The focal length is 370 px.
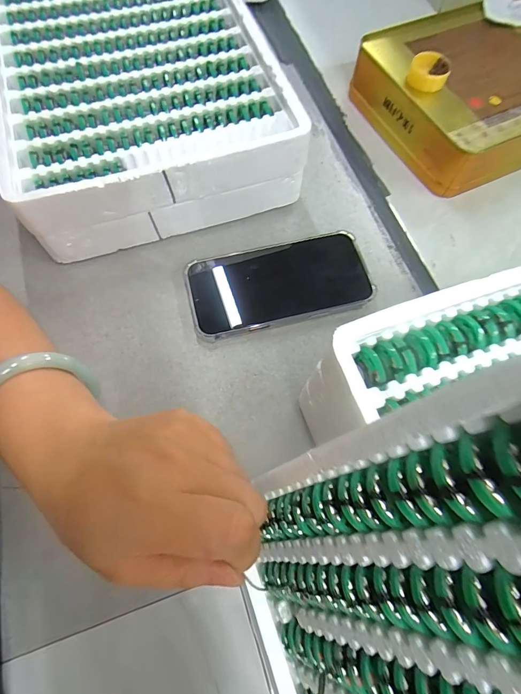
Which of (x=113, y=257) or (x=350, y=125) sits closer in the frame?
(x=113, y=257)

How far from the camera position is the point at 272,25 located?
20.24 inches

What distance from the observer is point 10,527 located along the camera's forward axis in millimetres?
256

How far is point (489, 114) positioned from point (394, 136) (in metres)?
0.091

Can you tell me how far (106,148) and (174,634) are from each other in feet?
1.209

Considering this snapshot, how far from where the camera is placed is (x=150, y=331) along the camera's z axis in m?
0.326

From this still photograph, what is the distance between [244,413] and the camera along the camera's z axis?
30.3cm

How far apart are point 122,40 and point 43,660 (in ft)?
1.692

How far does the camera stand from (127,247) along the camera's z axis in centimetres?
35.0

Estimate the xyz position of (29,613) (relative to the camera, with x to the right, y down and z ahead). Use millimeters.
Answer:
(-154, 177, 246)

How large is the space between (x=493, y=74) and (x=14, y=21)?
0.498 metres

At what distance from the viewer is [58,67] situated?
34.4cm

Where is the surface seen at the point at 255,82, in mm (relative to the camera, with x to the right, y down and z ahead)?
(-4, -244, 342)

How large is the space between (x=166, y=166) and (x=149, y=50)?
0.169 m

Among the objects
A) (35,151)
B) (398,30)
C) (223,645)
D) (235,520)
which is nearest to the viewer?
(235,520)

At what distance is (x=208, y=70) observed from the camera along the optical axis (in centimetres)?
35.0

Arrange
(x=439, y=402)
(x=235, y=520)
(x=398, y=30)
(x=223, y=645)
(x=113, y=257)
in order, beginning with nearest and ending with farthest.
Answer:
1. (x=439, y=402)
2. (x=235, y=520)
3. (x=223, y=645)
4. (x=113, y=257)
5. (x=398, y=30)

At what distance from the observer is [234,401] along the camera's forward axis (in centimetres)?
30.7

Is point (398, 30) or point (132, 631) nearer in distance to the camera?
point (132, 631)

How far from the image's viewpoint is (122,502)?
0.462ft

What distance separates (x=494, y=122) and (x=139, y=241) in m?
0.372

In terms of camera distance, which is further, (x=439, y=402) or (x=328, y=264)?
(x=328, y=264)

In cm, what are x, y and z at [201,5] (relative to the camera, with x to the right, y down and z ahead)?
(-6.2, -35.9, 38.9)
